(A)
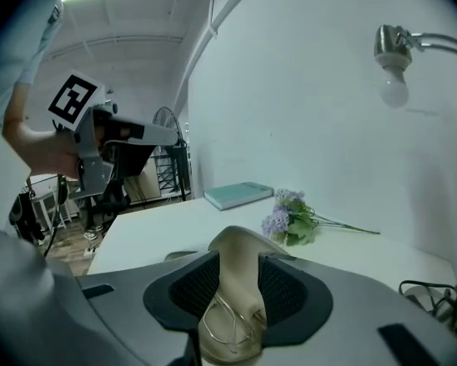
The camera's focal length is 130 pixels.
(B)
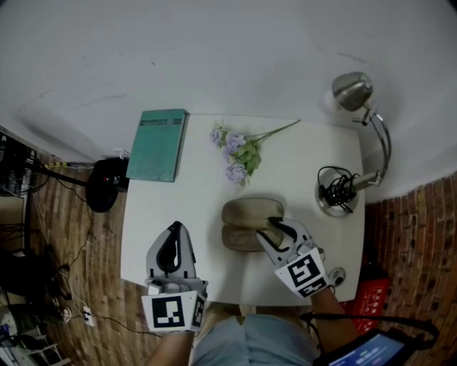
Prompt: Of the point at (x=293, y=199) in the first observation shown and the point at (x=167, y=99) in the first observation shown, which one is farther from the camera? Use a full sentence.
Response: Comparing the point at (x=167, y=99) in the first observation shown with the point at (x=293, y=199) in the first observation shown, the object at greater depth is the point at (x=167, y=99) in the first observation shown.

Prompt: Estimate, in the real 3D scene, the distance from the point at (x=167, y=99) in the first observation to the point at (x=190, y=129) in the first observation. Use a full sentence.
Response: The estimated distance from the point at (x=190, y=129) in the first observation to the point at (x=167, y=99) in the first observation is 2.80 m.

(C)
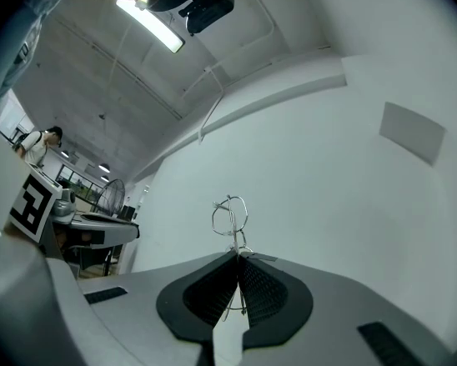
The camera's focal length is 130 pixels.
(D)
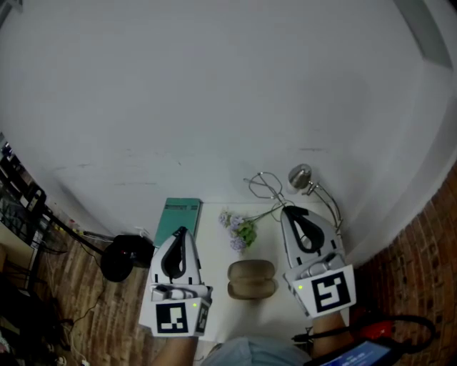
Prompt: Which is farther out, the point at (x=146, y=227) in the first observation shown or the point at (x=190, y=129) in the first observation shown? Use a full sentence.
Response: Ranking the point at (x=146, y=227) in the first observation shown and the point at (x=190, y=129) in the first observation shown by depth, the farther comes out as the point at (x=190, y=129) in the first observation shown.

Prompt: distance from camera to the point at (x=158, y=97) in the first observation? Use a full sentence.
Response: The picture puts the point at (x=158, y=97) in the first observation at a depth of 3.25 m.

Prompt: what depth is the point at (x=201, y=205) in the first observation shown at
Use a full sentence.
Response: The picture puts the point at (x=201, y=205) in the first observation shown at a depth of 0.46 m.

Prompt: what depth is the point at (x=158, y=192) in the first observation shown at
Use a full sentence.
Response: The point at (x=158, y=192) in the first observation shown lies at roughly 2.69 m from the camera.

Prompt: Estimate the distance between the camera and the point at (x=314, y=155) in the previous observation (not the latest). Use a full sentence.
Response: Measured from the camera, the point at (x=314, y=155) in the previous observation (not the latest) is 0.41 m away.

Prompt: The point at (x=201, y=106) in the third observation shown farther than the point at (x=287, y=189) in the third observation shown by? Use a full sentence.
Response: The point at (x=201, y=106) in the third observation shown is more remote from the camera than the point at (x=287, y=189) in the third observation shown by 1.58 m.

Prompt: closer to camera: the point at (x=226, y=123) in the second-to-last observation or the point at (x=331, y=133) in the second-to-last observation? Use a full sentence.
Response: Looking at the point at (x=226, y=123) in the second-to-last observation and the point at (x=331, y=133) in the second-to-last observation, the camera sits closer to the point at (x=331, y=133) in the second-to-last observation.

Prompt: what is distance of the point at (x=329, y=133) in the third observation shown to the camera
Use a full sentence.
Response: Along the camera's viewing axis, the point at (x=329, y=133) in the third observation shown is 0.41 m out.

